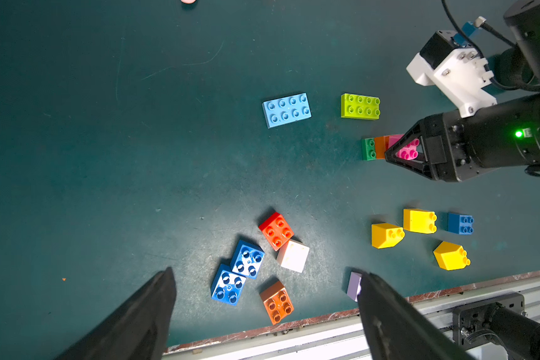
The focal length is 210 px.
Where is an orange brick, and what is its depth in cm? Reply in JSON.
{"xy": [275, 299], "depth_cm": 26.5}
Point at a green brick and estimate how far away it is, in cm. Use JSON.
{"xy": [369, 155], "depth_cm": 31.0}
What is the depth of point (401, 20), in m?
0.348
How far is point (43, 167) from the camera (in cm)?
20.6
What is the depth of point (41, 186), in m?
0.206
